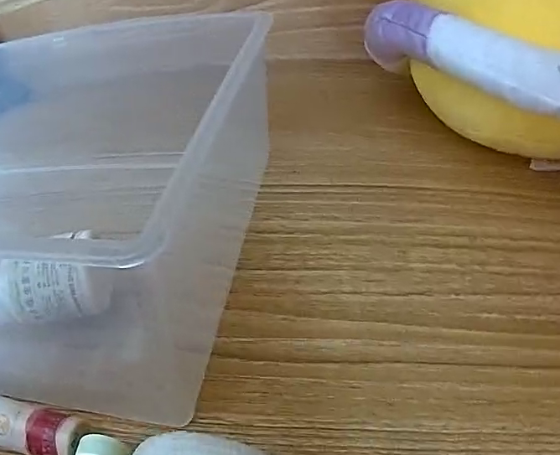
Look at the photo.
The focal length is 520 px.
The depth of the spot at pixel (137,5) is 33.5 cm.
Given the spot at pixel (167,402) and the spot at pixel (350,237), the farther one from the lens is the spot at pixel (350,237).
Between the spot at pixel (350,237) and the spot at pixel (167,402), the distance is 10.5 cm.
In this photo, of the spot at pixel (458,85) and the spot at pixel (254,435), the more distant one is the spot at pixel (458,85).
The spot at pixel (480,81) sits 18.1 cm from the camera.
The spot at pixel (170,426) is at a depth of 14.1 cm.
